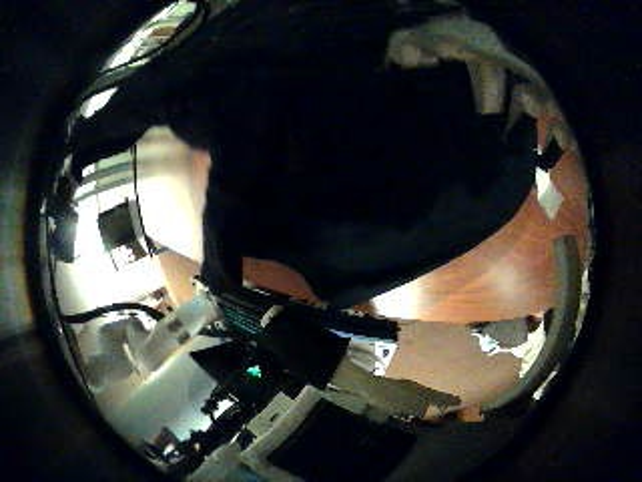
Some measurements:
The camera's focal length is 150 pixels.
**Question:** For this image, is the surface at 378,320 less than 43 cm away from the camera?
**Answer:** yes

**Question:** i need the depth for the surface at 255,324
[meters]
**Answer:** About 0.331 m.

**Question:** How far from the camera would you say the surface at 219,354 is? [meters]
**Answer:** It's 0.354 m away.

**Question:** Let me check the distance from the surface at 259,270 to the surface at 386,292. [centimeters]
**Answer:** The distance is about 13.6 cm.

